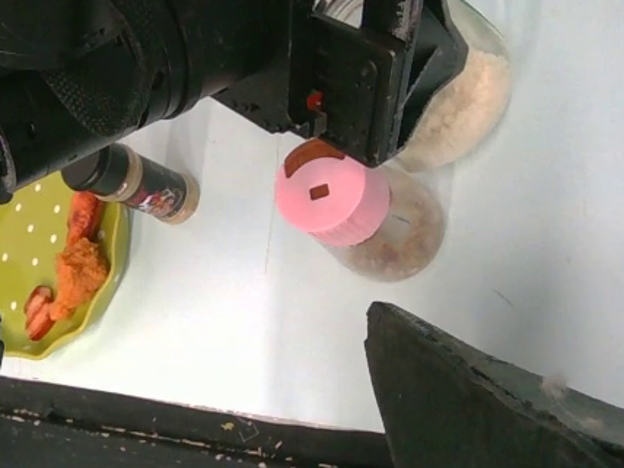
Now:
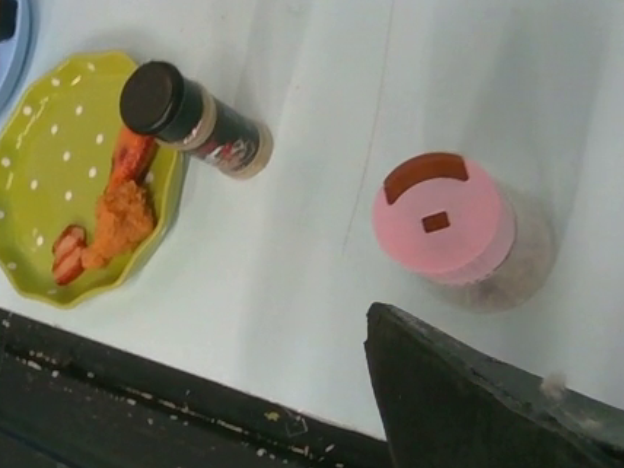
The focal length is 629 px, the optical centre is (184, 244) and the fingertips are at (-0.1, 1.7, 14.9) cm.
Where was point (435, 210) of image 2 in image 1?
[318, 183]
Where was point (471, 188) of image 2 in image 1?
[344, 165]
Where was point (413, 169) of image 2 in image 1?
[302, 152]
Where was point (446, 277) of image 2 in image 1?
[335, 237]
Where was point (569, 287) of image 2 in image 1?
[450, 257]
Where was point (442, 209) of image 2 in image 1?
[324, 181]
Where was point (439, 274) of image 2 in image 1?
[327, 233]
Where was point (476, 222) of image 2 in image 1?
[348, 189]
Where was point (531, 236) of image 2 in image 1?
[418, 219]
